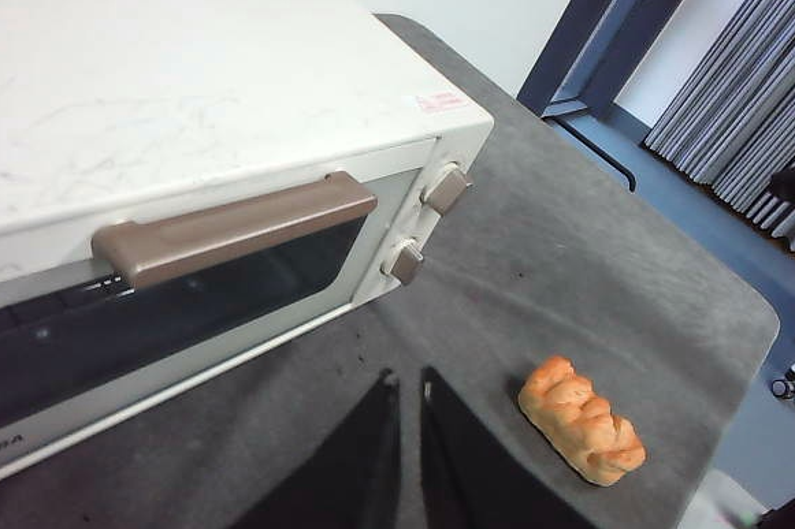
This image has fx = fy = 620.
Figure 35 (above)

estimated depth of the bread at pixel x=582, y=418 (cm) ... 47.7
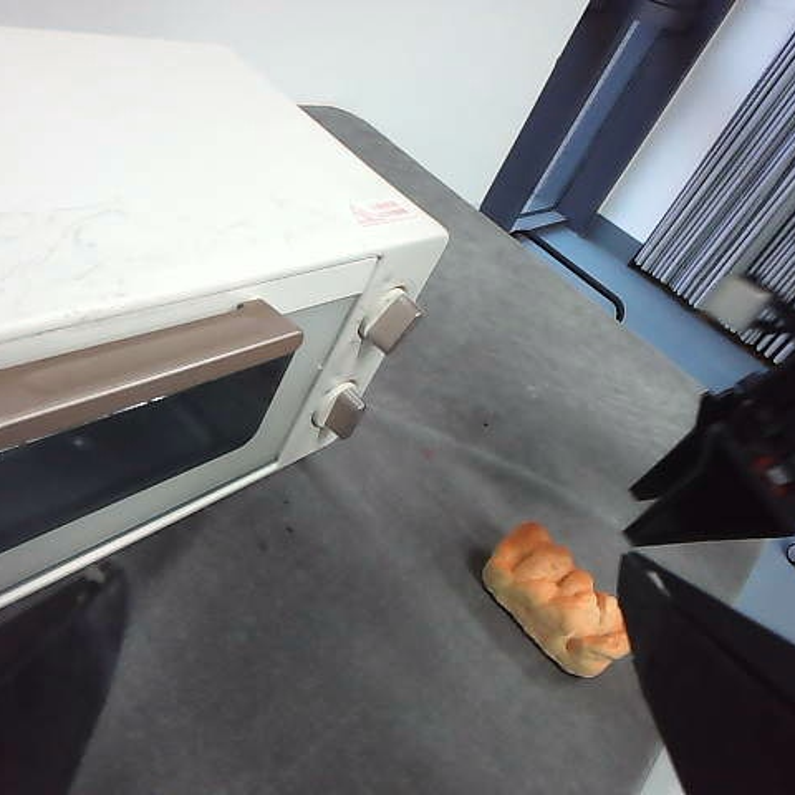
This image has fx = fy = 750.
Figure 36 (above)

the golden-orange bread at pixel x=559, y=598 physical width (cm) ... 5.6
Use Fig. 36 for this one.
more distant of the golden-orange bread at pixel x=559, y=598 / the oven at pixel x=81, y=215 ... golden-orange bread
